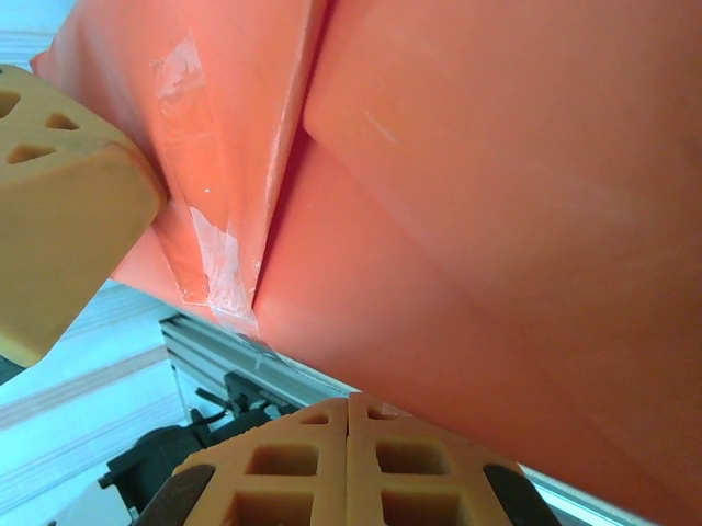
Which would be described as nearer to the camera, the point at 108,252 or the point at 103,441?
the point at 108,252

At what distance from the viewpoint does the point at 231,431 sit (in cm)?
40.6

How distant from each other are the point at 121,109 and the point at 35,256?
34 mm

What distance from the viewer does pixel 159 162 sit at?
0.080m

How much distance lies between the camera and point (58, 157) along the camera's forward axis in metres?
0.069

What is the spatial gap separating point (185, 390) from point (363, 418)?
0.670 m

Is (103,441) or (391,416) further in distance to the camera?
(103,441)

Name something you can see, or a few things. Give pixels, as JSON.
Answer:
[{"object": "paper", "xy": [494, 198]}]

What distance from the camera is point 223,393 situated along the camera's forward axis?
21.46 inches

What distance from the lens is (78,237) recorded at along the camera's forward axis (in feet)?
0.242

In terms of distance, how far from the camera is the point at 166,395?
2.238 feet

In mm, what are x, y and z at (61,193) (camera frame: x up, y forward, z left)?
(11, 68, 46)

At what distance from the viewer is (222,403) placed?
521mm

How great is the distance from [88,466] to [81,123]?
0.712 metres

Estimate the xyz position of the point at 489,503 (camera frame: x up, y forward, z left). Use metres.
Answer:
(-0.031, 0.055, -0.018)

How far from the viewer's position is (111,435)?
636mm

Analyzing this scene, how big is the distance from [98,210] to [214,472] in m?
0.048

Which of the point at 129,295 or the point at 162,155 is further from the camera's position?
the point at 129,295
